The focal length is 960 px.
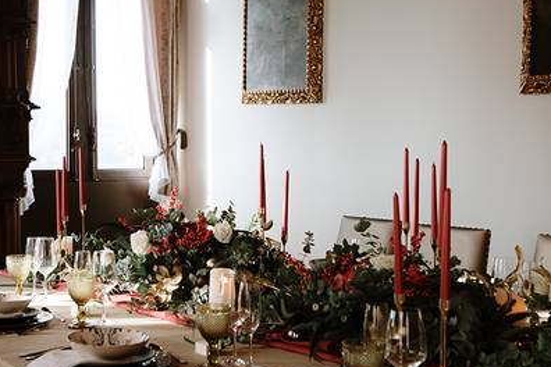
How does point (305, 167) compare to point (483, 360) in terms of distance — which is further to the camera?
point (305, 167)

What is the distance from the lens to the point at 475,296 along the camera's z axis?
2.12 meters

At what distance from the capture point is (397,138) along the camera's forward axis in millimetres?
5679

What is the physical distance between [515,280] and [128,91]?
5.06 metres

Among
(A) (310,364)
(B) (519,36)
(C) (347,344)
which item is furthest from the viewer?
(B) (519,36)

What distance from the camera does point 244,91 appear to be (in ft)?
22.4

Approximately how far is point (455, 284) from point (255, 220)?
0.96m

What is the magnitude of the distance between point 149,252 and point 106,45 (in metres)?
4.43

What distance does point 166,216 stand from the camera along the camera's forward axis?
10.2 feet

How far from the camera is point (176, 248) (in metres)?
2.92

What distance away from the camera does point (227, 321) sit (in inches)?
82.9

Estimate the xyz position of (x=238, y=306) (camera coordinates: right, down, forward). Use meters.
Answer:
(-0.08, 0.27, 2.13)

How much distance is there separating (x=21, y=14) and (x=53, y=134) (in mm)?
1136

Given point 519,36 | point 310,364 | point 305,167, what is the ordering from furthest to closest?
point 305,167 → point 519,36 → point 310,364

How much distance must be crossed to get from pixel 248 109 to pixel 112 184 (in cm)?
121

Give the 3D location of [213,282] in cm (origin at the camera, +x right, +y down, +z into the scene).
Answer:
(-14, 23, 219)

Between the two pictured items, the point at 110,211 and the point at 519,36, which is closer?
the point at 519,36

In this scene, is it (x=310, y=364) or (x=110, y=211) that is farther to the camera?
(x=110, y=211)

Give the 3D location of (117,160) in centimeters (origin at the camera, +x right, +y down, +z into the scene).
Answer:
(-119, -17, 722)

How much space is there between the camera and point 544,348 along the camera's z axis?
1.93m

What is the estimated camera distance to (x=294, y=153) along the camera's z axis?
6.42 m

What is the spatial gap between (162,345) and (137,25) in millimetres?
5056

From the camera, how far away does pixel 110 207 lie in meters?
7.16
